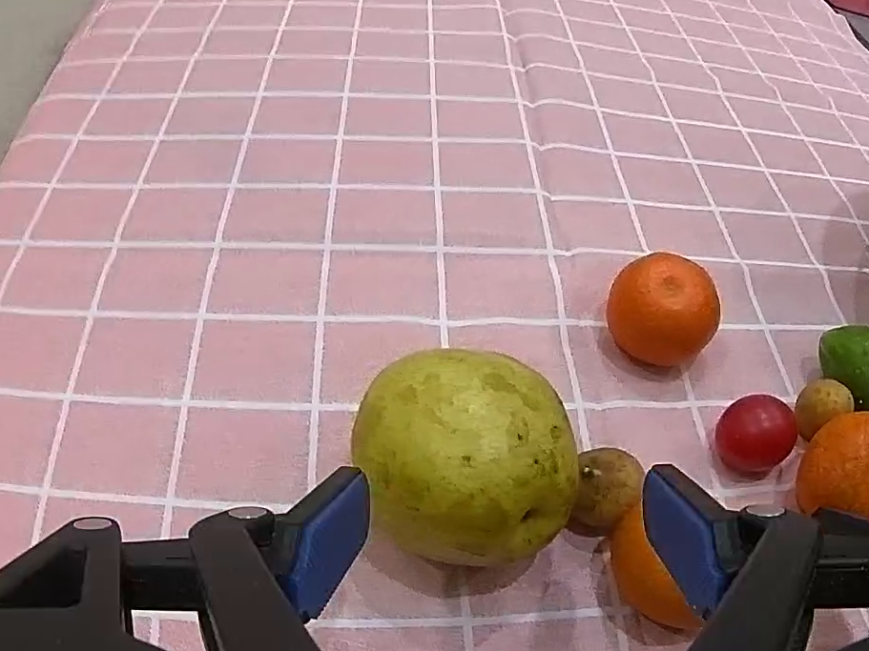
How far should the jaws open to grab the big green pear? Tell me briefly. Approximately 60 mm.
